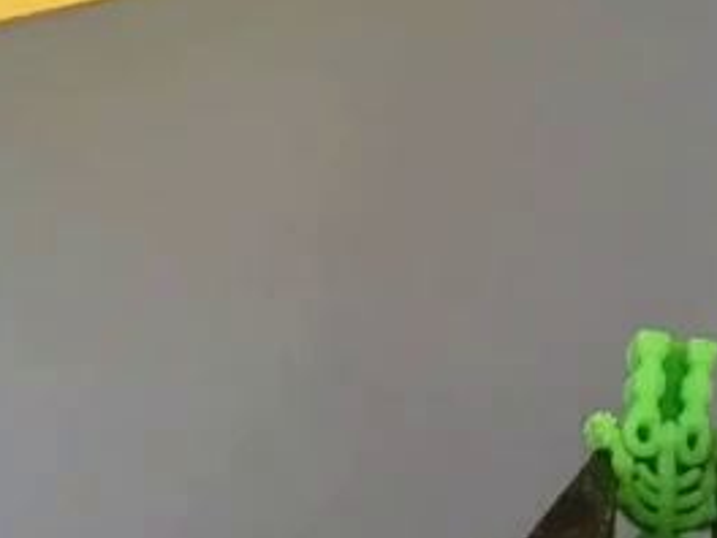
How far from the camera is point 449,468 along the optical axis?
5.57 inches

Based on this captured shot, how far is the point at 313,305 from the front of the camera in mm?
150

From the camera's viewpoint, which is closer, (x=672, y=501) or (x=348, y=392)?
(x=672, y=501)

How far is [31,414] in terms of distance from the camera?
15.1cm

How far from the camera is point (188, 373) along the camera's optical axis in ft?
0.492

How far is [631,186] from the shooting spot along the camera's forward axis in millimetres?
149

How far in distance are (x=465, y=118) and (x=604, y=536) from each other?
0.320 ft

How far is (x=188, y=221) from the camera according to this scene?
6.14 inches

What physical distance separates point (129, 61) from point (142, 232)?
0.031 meters

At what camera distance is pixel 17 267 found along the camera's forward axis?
157 millimetres

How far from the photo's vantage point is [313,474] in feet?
0.472

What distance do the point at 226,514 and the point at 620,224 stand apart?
8.0cm

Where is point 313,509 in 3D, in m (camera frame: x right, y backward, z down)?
(-0.007, -0.143, 0.038)

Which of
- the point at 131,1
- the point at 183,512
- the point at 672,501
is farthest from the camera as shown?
the point at 131,1

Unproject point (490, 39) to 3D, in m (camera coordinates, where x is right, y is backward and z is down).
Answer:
(0.024, -0.158, -0.041)

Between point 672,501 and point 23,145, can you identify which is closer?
point 672,501

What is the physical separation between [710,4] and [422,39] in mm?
53

